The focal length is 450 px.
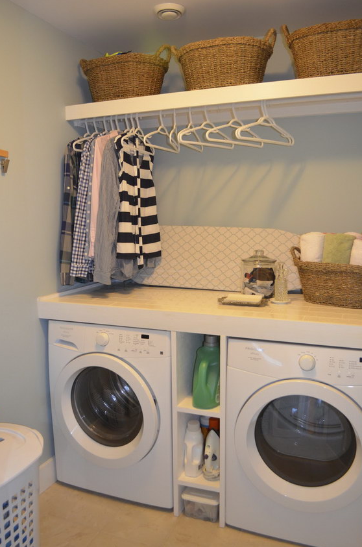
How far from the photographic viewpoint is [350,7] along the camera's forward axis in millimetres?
2019

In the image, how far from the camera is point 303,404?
5.94ft

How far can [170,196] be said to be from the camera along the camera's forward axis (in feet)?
8.77

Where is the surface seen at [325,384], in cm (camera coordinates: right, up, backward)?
(55, -42, -172)

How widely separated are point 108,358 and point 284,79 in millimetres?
1693

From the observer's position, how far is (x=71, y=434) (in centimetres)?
215

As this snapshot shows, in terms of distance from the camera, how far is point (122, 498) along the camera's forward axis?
84.9 inches

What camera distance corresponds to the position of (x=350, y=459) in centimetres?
176

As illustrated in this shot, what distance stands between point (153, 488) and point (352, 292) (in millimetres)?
1261

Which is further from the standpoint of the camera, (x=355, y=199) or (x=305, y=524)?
(x=355, y=199)

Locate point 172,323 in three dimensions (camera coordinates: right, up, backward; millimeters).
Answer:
(-38, -215, -1952)

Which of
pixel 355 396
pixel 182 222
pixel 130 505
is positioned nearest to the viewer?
pixel 355 396

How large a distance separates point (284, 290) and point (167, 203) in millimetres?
944

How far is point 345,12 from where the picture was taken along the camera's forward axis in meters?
2.07

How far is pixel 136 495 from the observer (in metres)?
2.12

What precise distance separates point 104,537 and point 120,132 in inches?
73.5

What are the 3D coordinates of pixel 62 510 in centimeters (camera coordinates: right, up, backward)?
(-55, -111, -211)

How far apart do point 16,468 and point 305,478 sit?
1133 millimetres

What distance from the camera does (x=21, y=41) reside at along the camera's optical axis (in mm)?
2017

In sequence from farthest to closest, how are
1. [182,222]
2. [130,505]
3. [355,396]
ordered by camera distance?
[182,222]
[130,505]
[355,396]

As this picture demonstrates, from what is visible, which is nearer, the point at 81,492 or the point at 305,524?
the point at 305,524

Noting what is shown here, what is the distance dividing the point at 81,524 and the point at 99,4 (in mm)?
2292

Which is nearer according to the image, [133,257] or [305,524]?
[305,524]
